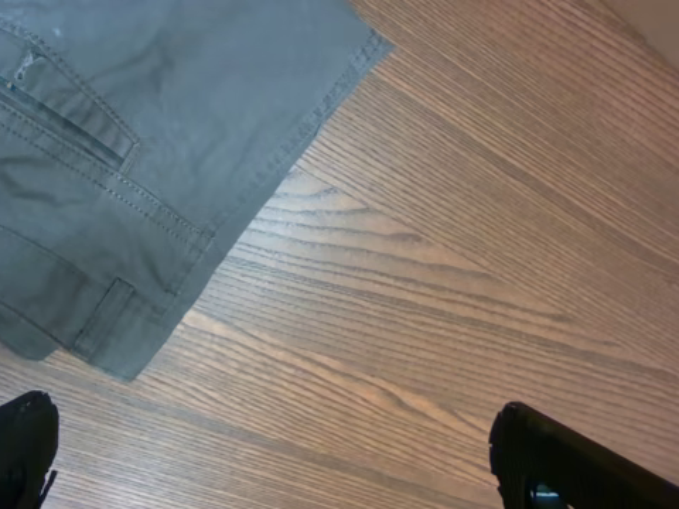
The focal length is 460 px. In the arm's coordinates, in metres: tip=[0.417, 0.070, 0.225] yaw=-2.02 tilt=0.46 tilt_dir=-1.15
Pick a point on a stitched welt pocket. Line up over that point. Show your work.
Stitched welt pocket: pixel (0, 77)
Going straight down, the gripper lands at: (182, 283)
Offset right in the picture ≈ -0.085 m
Offset up in the picture ≈ 0.105 m
Picture right, in the arm's axes = (cos(yaw), sin(yaw)) = (cos(-2.02), sin(-2.02)) = (-0.434, -0.901)
Picture up, in the arm's axes = (-sin(yaw), cos(yaw)) = (0.901, -0.434)
Move = offset right · picture right + offset up · picture up = -0.085 · (-0.434, -0.901) + 0.105 · (0.901, -0.434) = (0.131, 0.031) m
Target = tip + move = (0.417, 0.070) + (0.131, 0.031) = (0.548, 0.101) m
Distance to move = √(0.131² + 0.031²) = 0.135 m
Lined up already (within 0.02 m)? 0.135 ≥ 0.02, so no
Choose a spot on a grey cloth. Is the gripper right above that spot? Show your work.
Grey cloth: pixel (70, 136)
Going straight down, the gripper lands at: (182, 283)
Offset right in the picture ≈ -0.055 m
Offset up in the picture ≈ 0.078 m
Picture right, in the arm's axes = (cos(yaw), sin(yaw)) = (cos(-2.02), sin(-2.02)) = (-0.434, -0.901)
Picture up, in the arm's axes = (-sin(yaw), cos(yaw)) = (0.901, -0.434)
Move = offset right · picture right + offset up · picture up = -0.055 · (-0.434, -0.901) + 0.078 · (0.901, -0.434) = (0.094, 0.016) m
Target = tip + move = (0.417, 0.070) + (0.094, 0.016) = (0.511, 0.086) m
Distance to move = √(0.094² + 0.016²) = 0.095 m
Lined up (within 0.02 m)? 0.095 ≥ 0.02, so no
